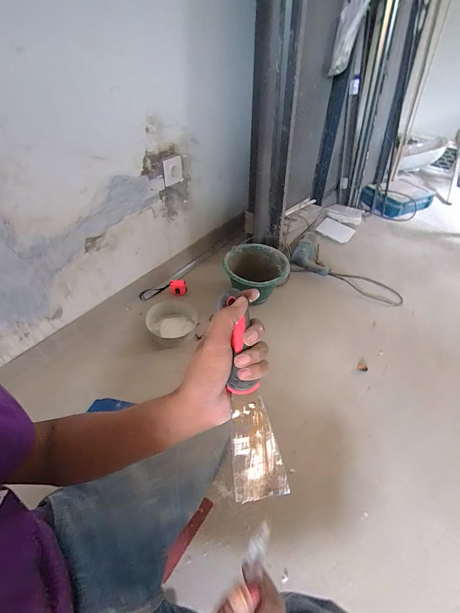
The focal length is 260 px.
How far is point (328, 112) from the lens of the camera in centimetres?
143.1

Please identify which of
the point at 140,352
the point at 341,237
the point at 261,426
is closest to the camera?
the point at 261,426

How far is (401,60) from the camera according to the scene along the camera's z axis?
1378 millimetres

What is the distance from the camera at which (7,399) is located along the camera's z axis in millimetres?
312

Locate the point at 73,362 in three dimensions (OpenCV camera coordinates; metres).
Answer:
(-0.538, 0.193, 0.883)

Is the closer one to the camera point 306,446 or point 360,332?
point 306,446

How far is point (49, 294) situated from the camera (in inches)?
30.28

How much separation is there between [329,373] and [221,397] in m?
0.80

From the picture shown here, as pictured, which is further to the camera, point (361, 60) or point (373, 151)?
point (373, 151)

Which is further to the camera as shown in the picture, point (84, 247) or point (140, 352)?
point (140, 352)

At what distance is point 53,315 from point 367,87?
195.5 centimetres

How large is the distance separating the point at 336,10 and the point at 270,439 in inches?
65.01

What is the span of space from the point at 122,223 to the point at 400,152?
2.38 metres

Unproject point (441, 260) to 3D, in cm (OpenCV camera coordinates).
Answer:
(118.5, -25.8, 144.2)

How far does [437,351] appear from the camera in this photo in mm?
1014

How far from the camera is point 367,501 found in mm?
688

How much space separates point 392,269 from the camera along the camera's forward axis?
54.21 inches

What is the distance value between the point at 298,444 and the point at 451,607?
423 mm

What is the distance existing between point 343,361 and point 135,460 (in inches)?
33.90

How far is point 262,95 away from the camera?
37.33 inches

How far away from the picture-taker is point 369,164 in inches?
68.64

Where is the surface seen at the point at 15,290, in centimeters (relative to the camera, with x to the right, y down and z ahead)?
(-57.2, -4.4, 68.5)

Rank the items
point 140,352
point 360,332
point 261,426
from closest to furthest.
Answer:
point 261,426 < point 140,352 < point 360,332
